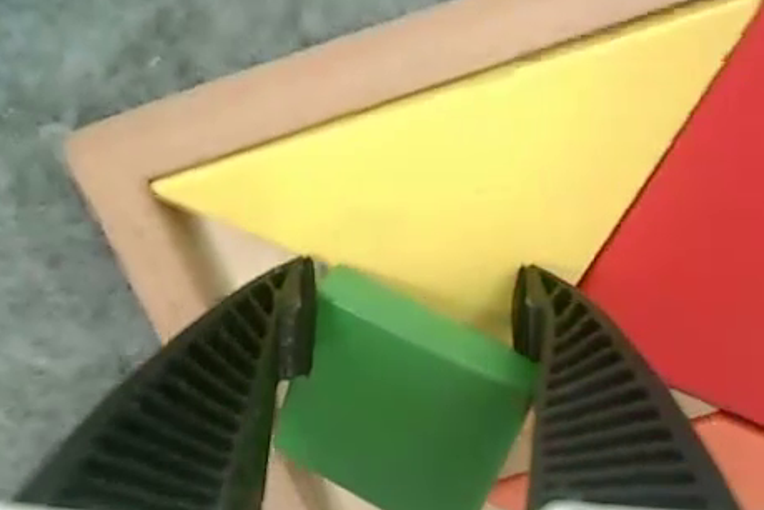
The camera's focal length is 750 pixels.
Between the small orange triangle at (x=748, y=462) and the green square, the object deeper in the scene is the small orange triangle.
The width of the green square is 3.2 cm.
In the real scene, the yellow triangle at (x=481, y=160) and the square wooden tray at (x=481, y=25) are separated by 2.1 cm, point to point.
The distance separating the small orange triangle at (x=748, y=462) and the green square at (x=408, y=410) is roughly 7.1 cm.
